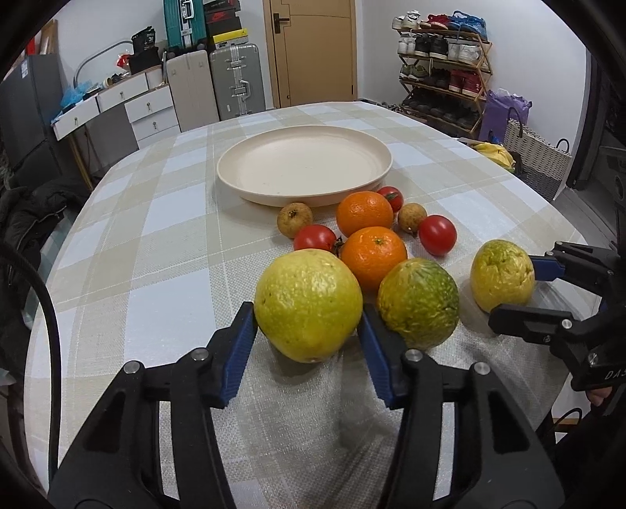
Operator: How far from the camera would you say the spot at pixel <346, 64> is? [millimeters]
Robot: 2142 mm
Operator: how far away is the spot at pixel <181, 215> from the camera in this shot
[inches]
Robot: 9.8 in
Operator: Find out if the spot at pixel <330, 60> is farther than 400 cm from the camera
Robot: Nope
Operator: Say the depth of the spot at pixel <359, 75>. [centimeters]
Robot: 229.7 cm
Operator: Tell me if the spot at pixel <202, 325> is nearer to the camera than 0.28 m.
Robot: Yep
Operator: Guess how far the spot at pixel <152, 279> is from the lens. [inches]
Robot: 7.3 in
